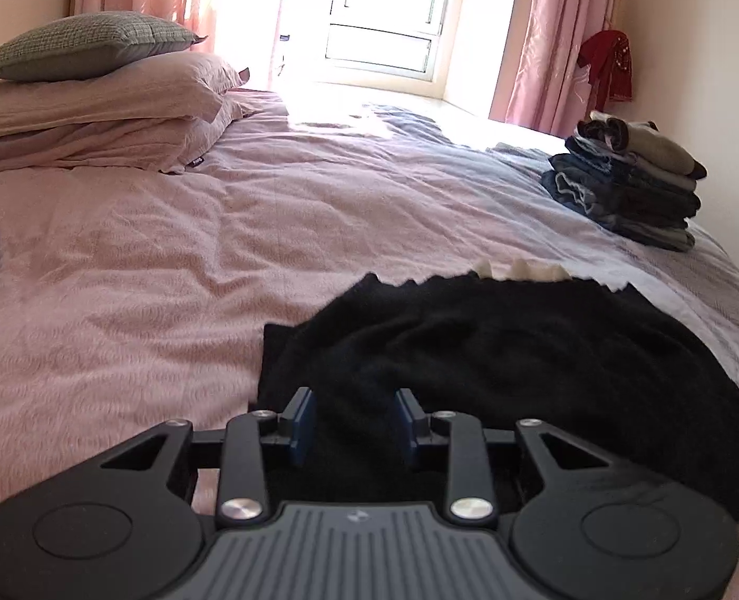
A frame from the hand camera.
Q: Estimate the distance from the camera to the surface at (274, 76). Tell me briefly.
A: Somewhere near 149.4 centimetres.
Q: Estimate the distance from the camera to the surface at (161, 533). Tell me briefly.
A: Somewhere near 4.9 centimetres.
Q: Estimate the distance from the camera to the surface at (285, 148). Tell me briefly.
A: Somewhere near 66.8 centimetres.
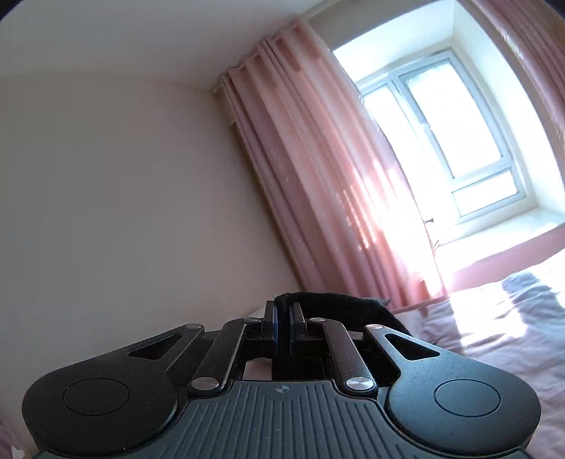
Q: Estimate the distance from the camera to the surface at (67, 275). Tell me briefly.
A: Somewhere near 81.7 centimetres.
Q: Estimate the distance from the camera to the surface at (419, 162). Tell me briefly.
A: Somewhere near 190.3 centimetres.
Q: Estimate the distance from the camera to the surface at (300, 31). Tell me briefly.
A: Somewhere near 145.8 centimetres.
